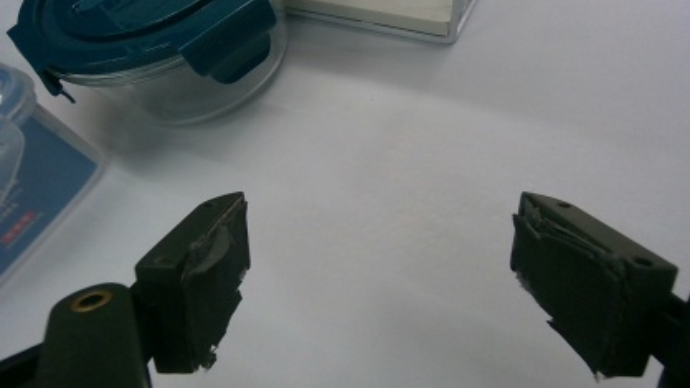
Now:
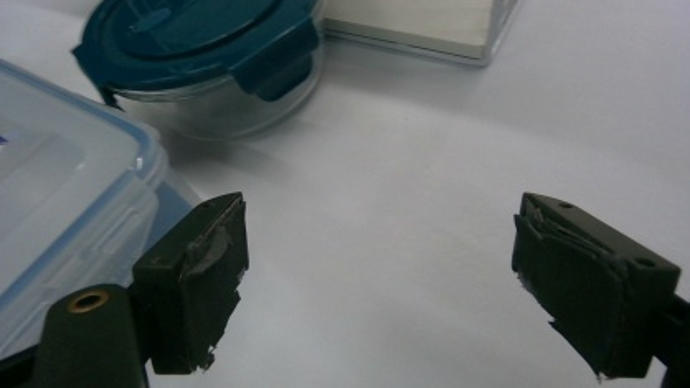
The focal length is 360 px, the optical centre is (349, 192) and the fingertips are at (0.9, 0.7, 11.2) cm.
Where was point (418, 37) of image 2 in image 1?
[381, 14]
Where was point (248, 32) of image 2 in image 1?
[201, 8]
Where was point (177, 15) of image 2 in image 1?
out of view
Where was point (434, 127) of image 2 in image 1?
[401, 107]
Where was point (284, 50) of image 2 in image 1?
[237, 28]
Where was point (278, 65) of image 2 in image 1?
[232, 44]
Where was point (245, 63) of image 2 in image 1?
[195, 42]
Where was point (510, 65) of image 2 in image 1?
[478, 42]
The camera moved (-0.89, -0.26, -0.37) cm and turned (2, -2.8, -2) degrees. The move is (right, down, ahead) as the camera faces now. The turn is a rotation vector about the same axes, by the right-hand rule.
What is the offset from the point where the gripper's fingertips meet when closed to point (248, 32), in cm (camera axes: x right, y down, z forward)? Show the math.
In image 1: (201, 8)
Lens distortion: small
Corrected for the turn = (201, 8) rotated by (-2, 2.8, 2) degrees = (229, 22)
Disparity in x = 229 - 248 = -19 px
Pixels from centre = 229 - 349 = -120 px
Depth = (focal length × move right - pixels from centre × move ahead) / disparity = (360 × (-0.89) - (-120) × (-0.37)) / (-19) = (-320.4 - 44.4) / (-19) = -364.8 / (-19) = 19.2 cm
Right of the camera = (x - centre x) × depth / focal length = (248 - 349) × 19.2 / 360 = -5.4 cm
Down from the camera = (y - centre y) × depth / focal length = (32 - 192) × 19.2 / 360 = -8.5 cm
From the fingertips = (right, down, depth) - fingertips = (-5.4, -8.5, 19.2) - (0.9, 0.7, 11.2) = (-6.3, -9.2, 8.0) cm
If I closed now, would that point be between the fingertips? no
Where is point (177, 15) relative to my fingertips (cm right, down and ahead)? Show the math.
In image 1: out of view, so can't triangulate
Depth by eye ≈ 20.0 cm
Right of the camera = (x - centre x) × depth / focal length = (177 - 349) × 20.0 / 360 = -9.6 cm
Down from the camera = (y - centre y) × depth / focal length = (15 - 192) × 20.0 / 360 = -9.8 cm
From the fingertips = (right, down, depth) - fingertips = (-9.6, -9.8, 20.0) - (0.9, 0.7, 11.2) = (-10.5, -10.5, 8.8) cm
If I closed now, would that point be between the fingertips? no
